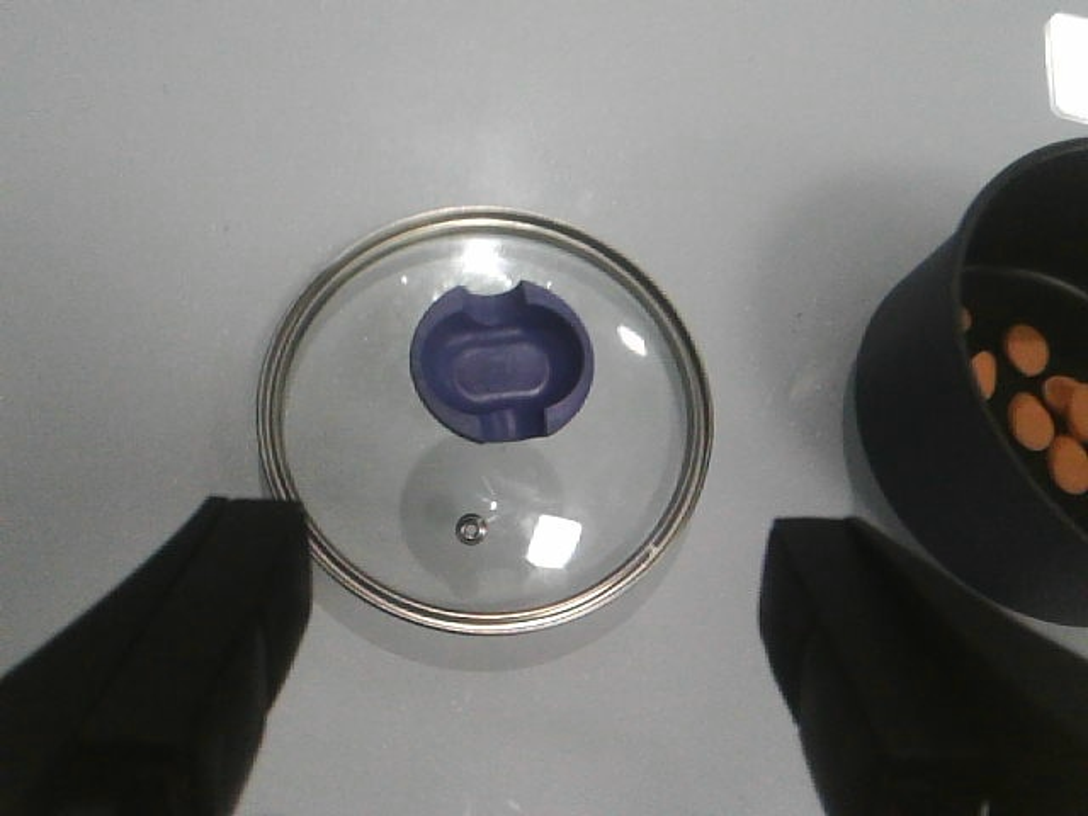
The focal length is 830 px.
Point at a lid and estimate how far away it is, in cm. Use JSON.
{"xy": [485, 420], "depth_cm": 26.8}
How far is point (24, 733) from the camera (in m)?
0.067
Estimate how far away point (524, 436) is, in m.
0.269
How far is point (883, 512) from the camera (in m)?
0.333
